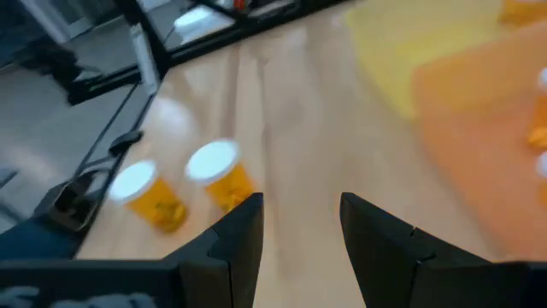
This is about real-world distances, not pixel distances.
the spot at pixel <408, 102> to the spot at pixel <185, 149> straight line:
28 cm
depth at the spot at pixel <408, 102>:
30 cm
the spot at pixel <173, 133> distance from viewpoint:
42 cm
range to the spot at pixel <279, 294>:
20 cm
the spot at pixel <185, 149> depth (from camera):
38 cm
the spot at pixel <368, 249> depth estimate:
8 cm
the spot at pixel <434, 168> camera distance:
23 cm
